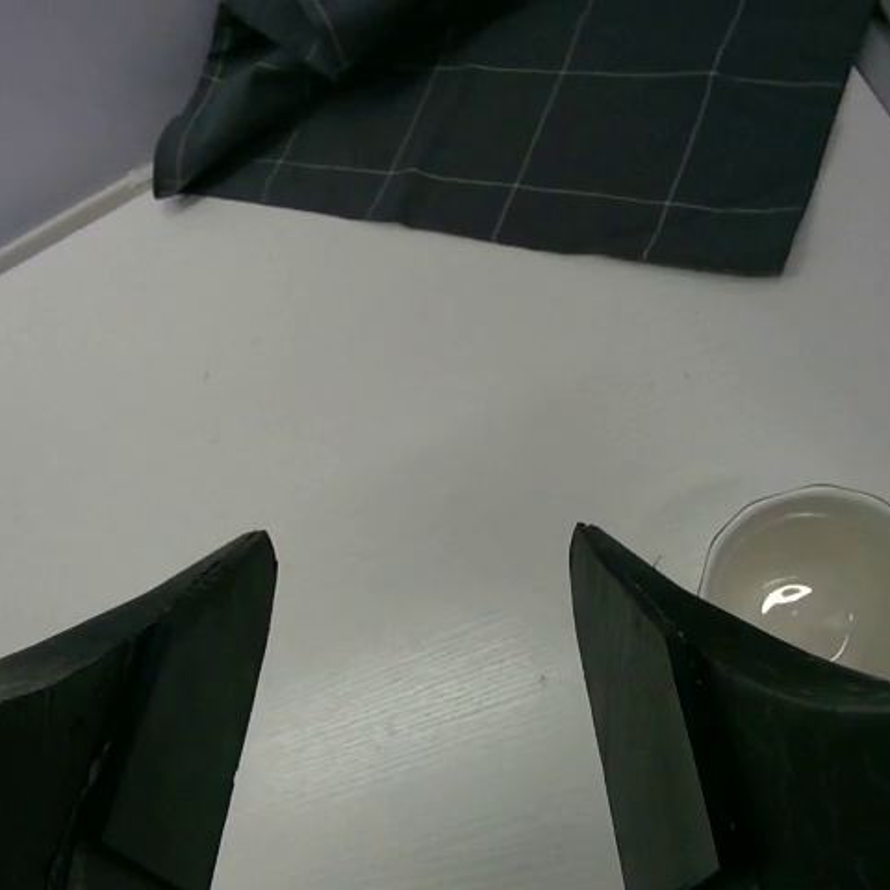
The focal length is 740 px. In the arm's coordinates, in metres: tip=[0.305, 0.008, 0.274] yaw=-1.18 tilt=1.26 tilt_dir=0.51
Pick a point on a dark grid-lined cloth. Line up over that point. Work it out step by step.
Dark grid-lined cloth: pixel (651, 130)
Spot straight below the gripper: (614, 652)
Offset right in the image ≈ 0.053 m
Offset up in the image ≈ 0.306 m
Image right, in the arm's axes = (cos(yaw), sin(yaw)) = (cos(-1.18), sin(-1.18)) = (0.381, -0.925)
Image up, in the arm's axes = (-sin(yaw), cos(yaw)) = (0.925, 0.381)
Move = offset right * image right + offset up * image up = 0.053 * (0.381, -0.925) + 0.306 * (0.925, 0.381) = (0.303, 0.068) m
Goal = tip + move = (0.305, 0.008) + (0.303, 0.068) = (0.608, 0.076) m
Distance to move = sqrt(0.303^2 + 0.068^2) = 0.311 m
Lined up before moving (within 0.02 m)? 0.311 >= 0.02, so no
